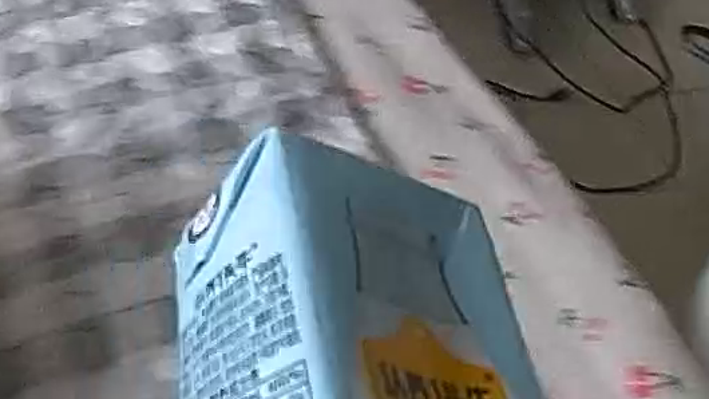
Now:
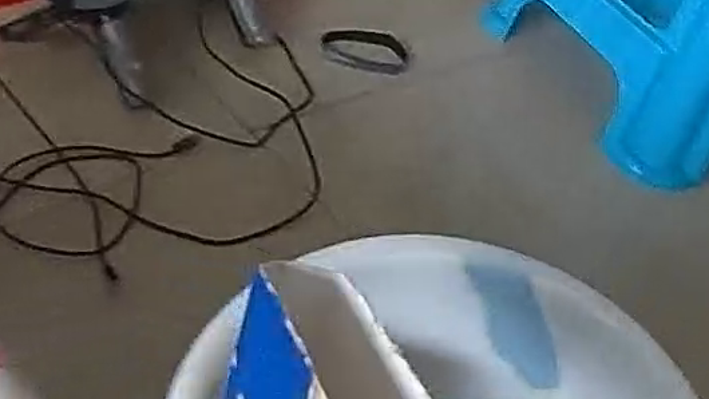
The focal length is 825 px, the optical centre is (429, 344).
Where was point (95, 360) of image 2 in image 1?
hidden
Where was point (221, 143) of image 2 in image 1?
[591, 102]
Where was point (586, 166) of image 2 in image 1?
out of view
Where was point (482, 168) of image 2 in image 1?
out of view
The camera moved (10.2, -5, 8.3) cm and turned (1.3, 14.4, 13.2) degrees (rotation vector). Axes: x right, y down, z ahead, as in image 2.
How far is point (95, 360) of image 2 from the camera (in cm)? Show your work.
Match in image 1: hidden, so can't triangulate
Depth by eye ≈ 58.6 cm
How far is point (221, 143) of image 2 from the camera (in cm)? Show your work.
Match in image 1: (591, 102)
Lens distortion: too large to triangulate
Depth by eye ≈ 76.3 cm
